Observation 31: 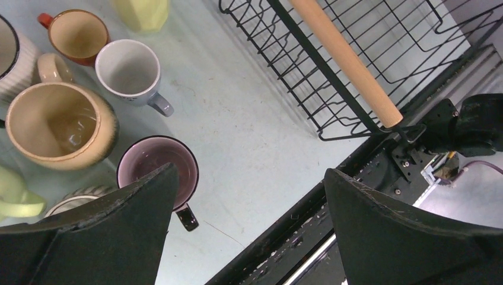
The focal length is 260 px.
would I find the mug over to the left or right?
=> Left.
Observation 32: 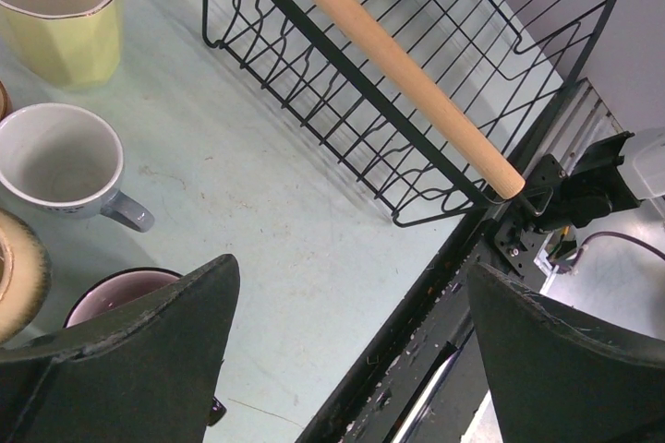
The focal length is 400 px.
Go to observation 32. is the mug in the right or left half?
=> Left.
